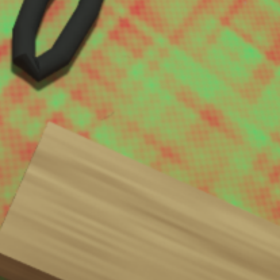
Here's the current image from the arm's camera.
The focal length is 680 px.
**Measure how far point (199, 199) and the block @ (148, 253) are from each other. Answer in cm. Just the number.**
1.8

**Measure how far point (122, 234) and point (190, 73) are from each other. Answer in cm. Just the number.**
6.1

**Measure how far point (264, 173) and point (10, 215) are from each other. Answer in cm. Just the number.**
7.5

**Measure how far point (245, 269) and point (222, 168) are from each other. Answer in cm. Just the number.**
3.6

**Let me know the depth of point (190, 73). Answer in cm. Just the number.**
18.8

